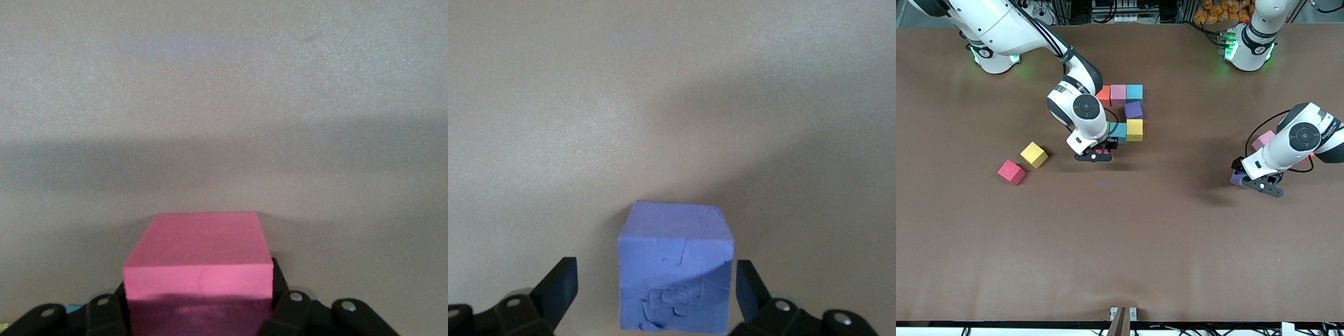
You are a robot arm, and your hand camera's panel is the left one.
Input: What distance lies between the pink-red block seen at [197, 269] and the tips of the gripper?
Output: 5.9 cm.
